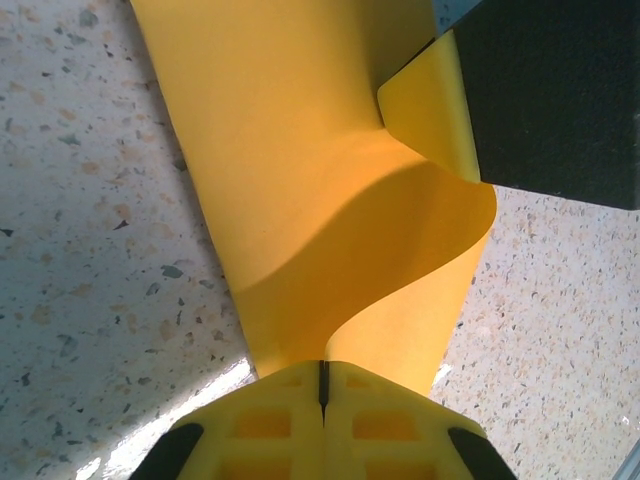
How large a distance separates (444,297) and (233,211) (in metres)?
0.07

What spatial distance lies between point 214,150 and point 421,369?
8.9 centimetres

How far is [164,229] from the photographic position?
0.10 metres

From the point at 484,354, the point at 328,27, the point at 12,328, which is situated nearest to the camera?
the point at 12,328

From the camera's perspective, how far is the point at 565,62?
0.07m

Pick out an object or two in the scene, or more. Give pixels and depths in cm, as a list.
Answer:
- paper (301, 180): 10.9 cm

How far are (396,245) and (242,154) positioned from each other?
0.06 meters

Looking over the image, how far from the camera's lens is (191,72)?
0.09 metres

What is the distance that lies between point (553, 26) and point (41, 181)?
105 mm

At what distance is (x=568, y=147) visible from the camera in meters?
0.08

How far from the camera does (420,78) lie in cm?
9.4

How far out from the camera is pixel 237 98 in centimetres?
9.6

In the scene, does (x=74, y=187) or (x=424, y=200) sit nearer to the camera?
(x=74, y=187)

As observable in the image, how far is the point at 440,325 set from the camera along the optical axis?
0.12m

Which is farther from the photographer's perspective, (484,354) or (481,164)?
(484,354)

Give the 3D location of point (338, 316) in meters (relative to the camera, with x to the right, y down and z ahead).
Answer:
(0.006, 0.024, 0.121)

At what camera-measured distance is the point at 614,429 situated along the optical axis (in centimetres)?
24.2

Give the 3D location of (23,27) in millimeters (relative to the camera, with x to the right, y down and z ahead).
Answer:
(-59, -42, 77)
